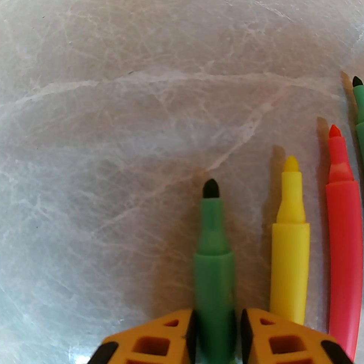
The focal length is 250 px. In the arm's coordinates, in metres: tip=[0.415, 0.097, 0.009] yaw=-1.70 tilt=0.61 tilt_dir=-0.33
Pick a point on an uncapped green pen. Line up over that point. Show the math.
Uncapped green pen: pixel (212, 235)
Going straight down, the gripper lands at: (219, 312)
Error right in the picture ≈ -0.003 m
Error up in the picture ≈ 0.031 m
Picture right, in the arm's axes = (cos(yaw), sin(yaw)) = (cos(-1.70), sin(-1.70)) = (-0.129, -0.992)
Picture up, in the arm's axes = (-sin(yaw), cos(yaw)) = (0.992, -0.129)
Move = error right × picture right + error up × picture up = -0.003 × (-0.129, -0.992) + 0.031 × (0.992, -0.129) = (0.031, -0.001) m
Goal = tip + move = (0.415, 0.097) + (0.031, -0.001) = (0.446, 0.096) m
Distance to move = √(0.031² + (-0.001)²) = 0.031 m
Lined up already (within 0.02 m)? 0.031 ≥ 0.02, so no
